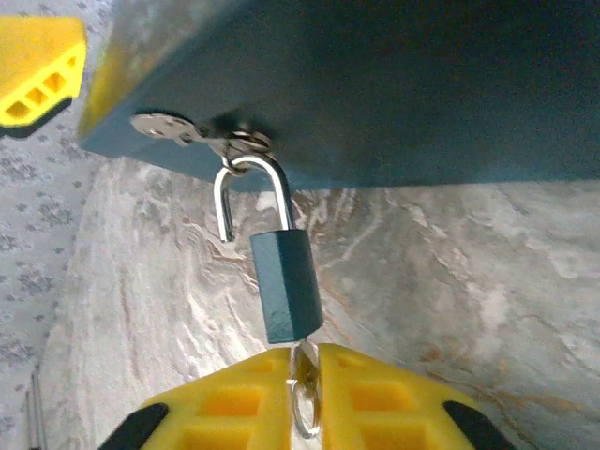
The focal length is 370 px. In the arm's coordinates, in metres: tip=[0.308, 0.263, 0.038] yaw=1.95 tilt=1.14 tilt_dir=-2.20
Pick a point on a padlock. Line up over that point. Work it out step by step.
Padlock: pixel (286, 281)
Going straight down, the gripper lands at: (362, 366)
Gap right in the image ≈ 0.013 m (measured in the arm's xy plane; from this camera angle, the point appears left of the landing spot)
Gap up in the image ≈ 0.015 m
Image right, in the arm's axes = (cos(yaw), sin(yaw)) = (cos(1.95), sin(1.95)) = (-0.370, 0.929)
Image up, in the arm's axes = (-sin(yaw), cos(yaw)) = (-0.929, -0.370)
Move = gap right × image right + gap up × image up = 0.013 × (-0.370, 0.929) + 0.015 × (-0.929, -0.370) = (-0.019, 0.007) m
Goal = tip + move = (0.308, 0.263) + (-0.019, 0.007) = (0.289, 0.270) m
Distance to move = √((-0.019)² + 0.007²) = 0.02025 m
Lined up before moving (within 0.02 m)? 0.02025 ≥ 0.02, so no
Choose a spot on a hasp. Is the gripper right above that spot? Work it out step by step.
Hasp: pixel (178, 127)
Going straight down, the gripper lands at: (362, 366)
Gap right in the image ≈ 0.001 m
Gap up in the image ≈ 0.054 m
Image right, in the arm's axes = (cos(yaw), sin(yaw)) = (cos(1.95), sin(1.95)) = (-0.370, 0.929)
Image up, in the arm's axes = (-sin(yaw), cos(yaw)) = (-0.929, -0.370)
Move = gap right × image right + gap up × image up = 0.001 × (-0.370, 0.929) + 0.054 × (-0.929, -0.370) = (-0.051, -0.019) m
Goal = tip + move = (0.308, 0.263) + (-0.051, -0.019) = (0.257, 0.244) m
Distance to move = √((-0.051)² + (-0.019)²) = 0.054 m
Lined up (within 0.02 m)? 0.054 ≥ 0.02, so no
